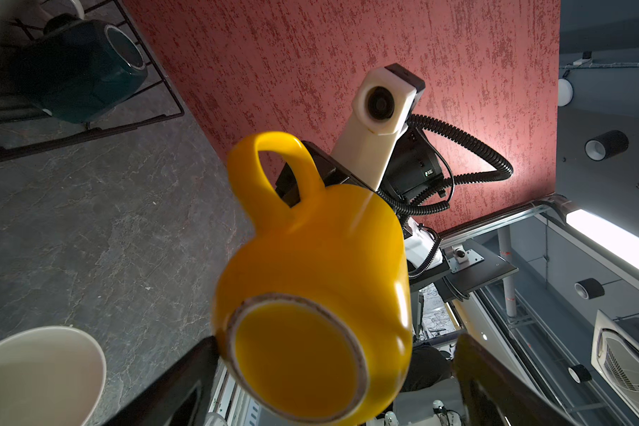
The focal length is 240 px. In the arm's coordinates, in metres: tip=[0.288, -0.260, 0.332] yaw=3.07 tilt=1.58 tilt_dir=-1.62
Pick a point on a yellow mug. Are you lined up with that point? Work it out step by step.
Yellow mug: at (313, 320)
Going straight down, the gripper lands at: (333, 350)
Gap right in the image: about -0.025 m
Gap up in the image: about -0.009 m (measured in the arm's xy plane; from this camera angle, the point appears above the landing spot)
Image right, in the arm's axes = (cos(yaw), sin(yaw)) = (cos(3.07), sin(3.07)) = (-0.997, 0.072)
Image up, in the arm's axes = (-sin(yaw), cos(yaw)) = (-0.072, -0.997)
Move = gap right * image right + gap up * image up = -0.025 * (-0.997, 0.072) + (-0.009) * (-0.072, -0.997) = (0.026, 0.007) m
Goal = tip + move = (0.288, -0.260) + (0.026, 0.007) = (0.314, -0.253) m
Distance to move = sqrt(0.026^2 + 0.007^2) = 0.027 m
Lined up (within 0.02 m)? 0.027 >= 0.02, so no
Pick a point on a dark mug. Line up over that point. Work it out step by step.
Dark mug: at (79, 70)
Going straight down, the gripper lands at: (333, 350)
Gap right in the image: about -0.216 m
Gap up in the image: about 0.243 m
Image right, in the arm's axes = (cos(yaw), sin(yaw)) = (cos(3.07), sin(3.07)) = (-0.997, 0.072)
Image up, in the arm's axes = (-sin(yaw), cos(yaw)) = (-0.072, -0.997)
Move = gap right * image right + gap up * image up = -0.216 * (-0.997, 0.072) + 0.243 * (-0.072, -0.997) = (0.198, -0.258) m
Goal = tip + move = (0.288, -0.260) + (0.198, -0.258) = (0.486, -0.518) m
Distance to move = sqrt(0.198^2 + (-0.258)^2) = 0.325 m
Lined up to begin with (within 0.02 m)? 0.325 >= 0.02, so no
